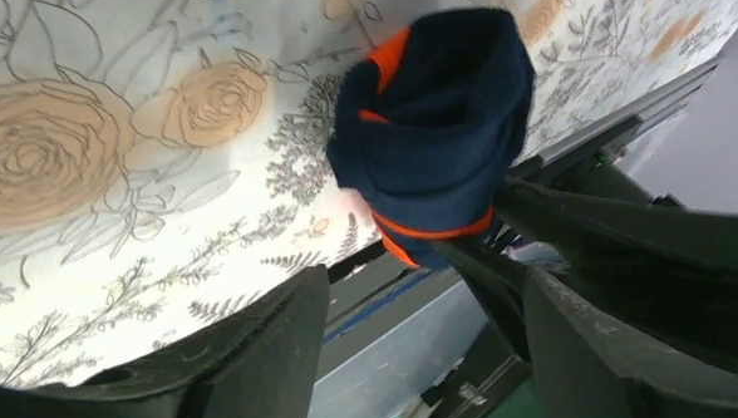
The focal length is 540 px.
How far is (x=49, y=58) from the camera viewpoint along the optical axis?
107 millimetres

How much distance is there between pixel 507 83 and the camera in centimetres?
14.5

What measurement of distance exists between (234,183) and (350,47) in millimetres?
54

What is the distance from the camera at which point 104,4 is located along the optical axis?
106 millimetres

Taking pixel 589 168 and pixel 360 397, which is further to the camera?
pixel 360 397

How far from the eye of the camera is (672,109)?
0.57 m

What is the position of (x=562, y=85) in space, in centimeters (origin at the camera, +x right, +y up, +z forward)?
(11.1, 7.0, 29.8)

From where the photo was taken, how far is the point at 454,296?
47.7cm

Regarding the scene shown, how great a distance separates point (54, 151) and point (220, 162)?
44mm

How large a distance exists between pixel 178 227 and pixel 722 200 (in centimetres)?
69.4

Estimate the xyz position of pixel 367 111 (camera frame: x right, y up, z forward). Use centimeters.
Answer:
(0.0, 2.7, 15.3)

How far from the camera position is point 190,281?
0.19 metres

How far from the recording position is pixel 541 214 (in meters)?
0.20

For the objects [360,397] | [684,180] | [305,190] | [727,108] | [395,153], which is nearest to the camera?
[395,153]

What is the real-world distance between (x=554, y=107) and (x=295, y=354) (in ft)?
0.83

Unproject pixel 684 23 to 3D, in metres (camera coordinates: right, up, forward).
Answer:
(0.237, 0.140, 0.379)

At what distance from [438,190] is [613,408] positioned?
88 mm

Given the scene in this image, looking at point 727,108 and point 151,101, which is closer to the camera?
point 151,101

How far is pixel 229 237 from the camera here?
18.7 centimetres

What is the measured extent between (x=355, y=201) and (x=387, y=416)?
551 mm

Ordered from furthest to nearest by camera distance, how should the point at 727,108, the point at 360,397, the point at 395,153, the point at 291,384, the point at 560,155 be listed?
the point at 727,108, the point at 360,397, the point at 560,155, the point at 395,153, the point at 291,384

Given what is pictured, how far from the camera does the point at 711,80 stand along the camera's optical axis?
59.7 cm

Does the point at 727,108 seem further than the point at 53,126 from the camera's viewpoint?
Yes
